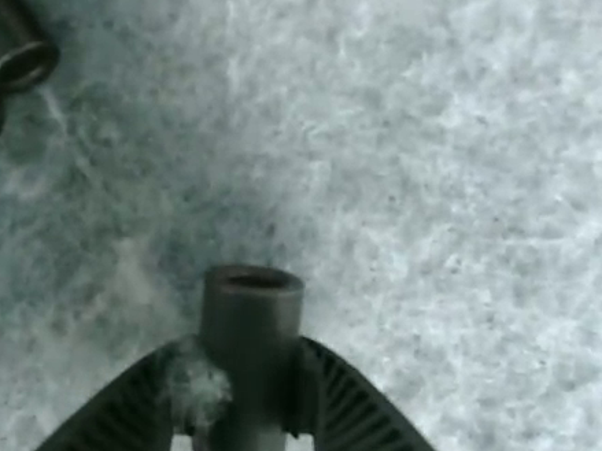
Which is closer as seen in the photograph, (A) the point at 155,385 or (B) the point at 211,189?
(A) the point at 155,385

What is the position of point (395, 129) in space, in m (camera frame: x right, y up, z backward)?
(0.022, 0.022, -0.143)

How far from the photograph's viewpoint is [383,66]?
5.67 inches

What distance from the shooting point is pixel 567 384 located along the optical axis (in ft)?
0.474

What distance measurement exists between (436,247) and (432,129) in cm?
2.7

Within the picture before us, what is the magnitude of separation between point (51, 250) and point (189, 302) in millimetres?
33

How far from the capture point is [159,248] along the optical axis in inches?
5.41

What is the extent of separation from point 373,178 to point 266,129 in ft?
0.088

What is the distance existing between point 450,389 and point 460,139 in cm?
5.8

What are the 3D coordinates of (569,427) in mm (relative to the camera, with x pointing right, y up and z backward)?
(62, -46, -144)

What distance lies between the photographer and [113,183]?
0.137 m

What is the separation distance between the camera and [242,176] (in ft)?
0.458

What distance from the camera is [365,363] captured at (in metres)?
0.141

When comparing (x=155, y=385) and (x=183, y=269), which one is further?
(x=183, y=269)

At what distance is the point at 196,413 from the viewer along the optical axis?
0.347 ft

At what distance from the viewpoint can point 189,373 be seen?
0.351 feet

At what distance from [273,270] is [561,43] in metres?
0.087

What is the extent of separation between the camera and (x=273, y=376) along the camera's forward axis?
10.9 centimetres

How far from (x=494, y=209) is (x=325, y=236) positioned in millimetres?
39

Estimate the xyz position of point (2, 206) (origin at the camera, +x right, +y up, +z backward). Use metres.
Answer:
(-0.066, 0.004, -0.135)

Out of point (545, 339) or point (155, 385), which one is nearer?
point (155, 385)
